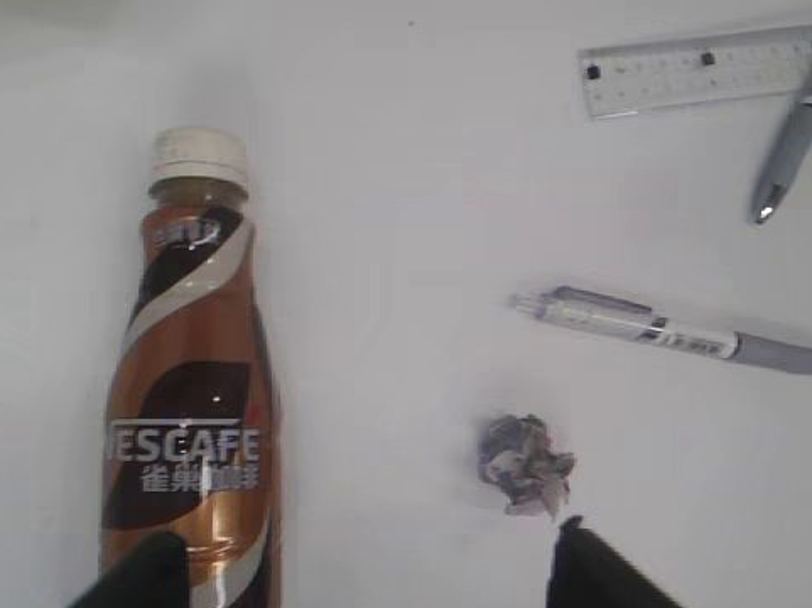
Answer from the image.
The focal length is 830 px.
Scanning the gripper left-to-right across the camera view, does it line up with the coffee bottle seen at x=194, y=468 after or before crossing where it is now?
before

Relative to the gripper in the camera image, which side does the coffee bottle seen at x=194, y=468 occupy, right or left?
left

